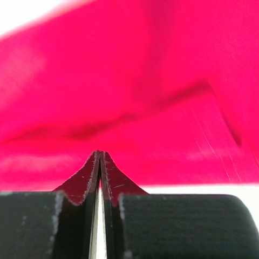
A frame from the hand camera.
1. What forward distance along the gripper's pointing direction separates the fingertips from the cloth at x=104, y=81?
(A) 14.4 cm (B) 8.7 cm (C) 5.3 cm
C
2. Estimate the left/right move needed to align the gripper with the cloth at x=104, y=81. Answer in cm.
0.4 cm to the right
